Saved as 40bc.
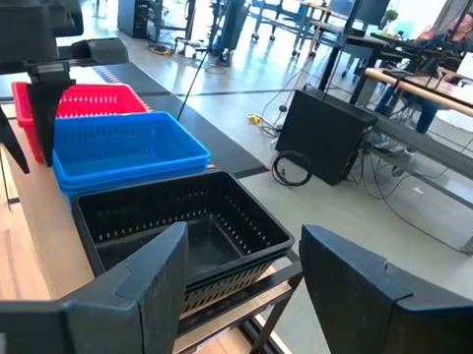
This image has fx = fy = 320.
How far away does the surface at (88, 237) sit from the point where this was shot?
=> Around 0.22 metres.
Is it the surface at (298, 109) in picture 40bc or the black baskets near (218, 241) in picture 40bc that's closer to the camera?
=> The black baskets near (218, 241) in picture 40bc.
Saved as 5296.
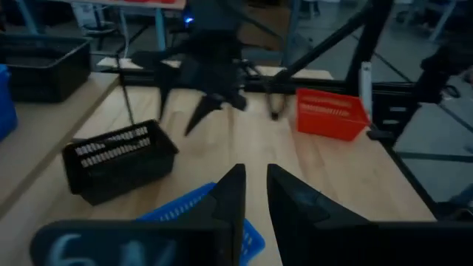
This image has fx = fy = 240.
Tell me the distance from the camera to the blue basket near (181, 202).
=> Its depth is about 0.31 metres.
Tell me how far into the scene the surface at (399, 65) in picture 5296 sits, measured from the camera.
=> Roughly 3.16 metres.
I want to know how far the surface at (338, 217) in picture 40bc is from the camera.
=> Looks like 2.20 metres.
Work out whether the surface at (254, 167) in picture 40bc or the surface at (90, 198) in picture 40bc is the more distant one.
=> That would be the surface at (254, 167) in picture 40bc.
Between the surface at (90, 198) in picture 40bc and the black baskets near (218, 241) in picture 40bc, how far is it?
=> Approximately 0.13 metres.
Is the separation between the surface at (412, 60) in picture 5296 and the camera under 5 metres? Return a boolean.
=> True
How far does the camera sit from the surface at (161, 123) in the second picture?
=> The depth is 0.53 metres.
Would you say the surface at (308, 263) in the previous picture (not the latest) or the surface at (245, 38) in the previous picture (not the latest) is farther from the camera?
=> The surface at (245, 38) in the previous picture (not the latest) sits farther back.
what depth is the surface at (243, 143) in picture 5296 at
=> I'd say 0.50 metres.
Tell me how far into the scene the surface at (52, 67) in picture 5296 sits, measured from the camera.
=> Somewhere near 0.27 metres.
